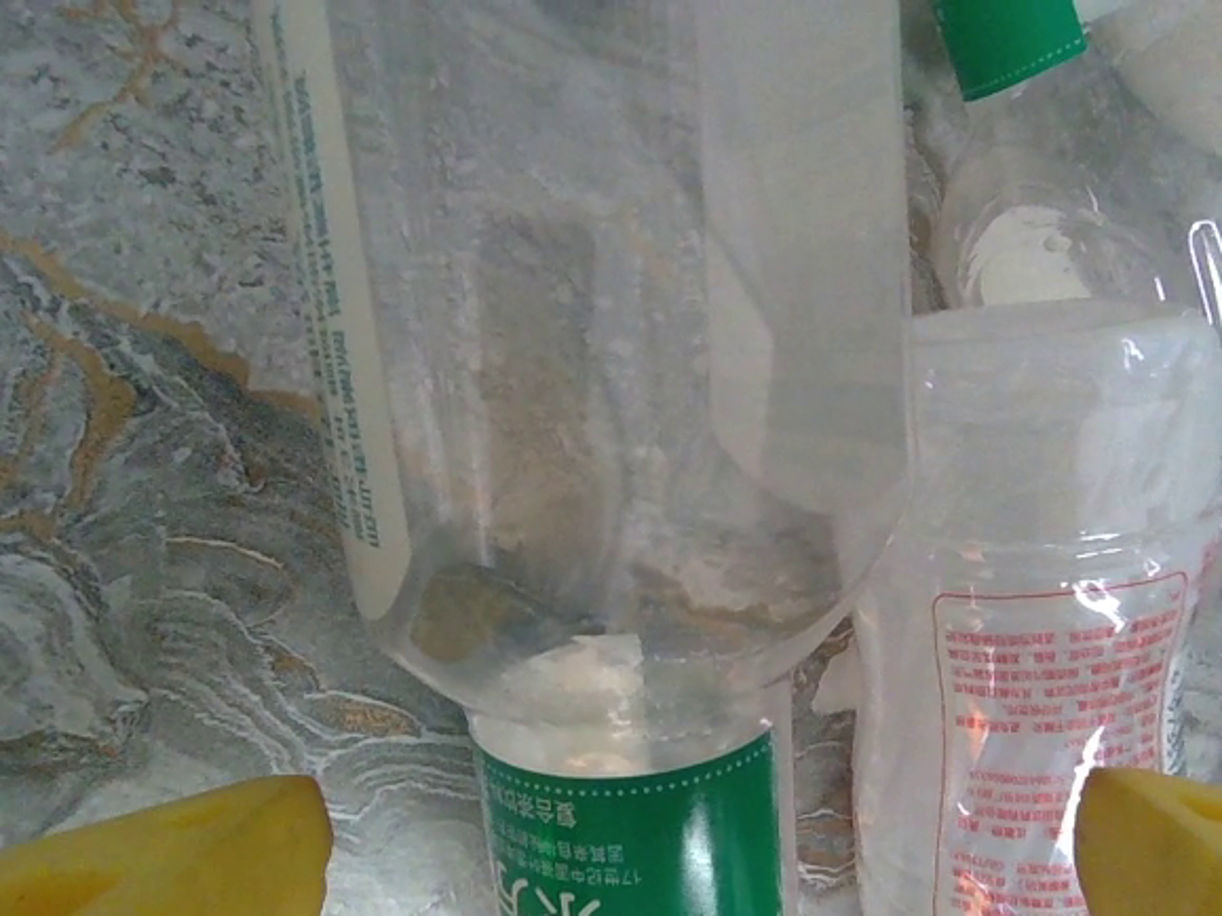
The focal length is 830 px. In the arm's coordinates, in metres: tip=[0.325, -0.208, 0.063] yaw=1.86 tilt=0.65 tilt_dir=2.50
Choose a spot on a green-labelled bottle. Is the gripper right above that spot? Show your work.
Green-labelled bottle: at (621, 898)
Where the gripper would land: (697, 819)
Gap right in the picture ≈ -0.009 m
Gap up in the picture ≈ -0.008 m
Picture right, in the arm's axes = (cos(yaw), sin(yaw)) = (cos(1.86), sin(1.86)) = (-0.285, 0.958)
Picture up, in the arm's axes = (-sin(yaw), cos(yaw)) = (-0.958, -0.285)
Move = gap right × picture right + gap up × picture up = -0.009 × (-0.285, 0.958) + (-0.008) × (-0.958, -0.285) = (0.010, -0.006) m
New position = tip + move = (0.325, -0.208) + (0.010, -0.006) = (0.335, -0.214) m
Length of the move = √(0.010² + (-0.006)²) = 0.012 m
Lined up (within 0.02 m)? 0.012 < 0.02, so yes
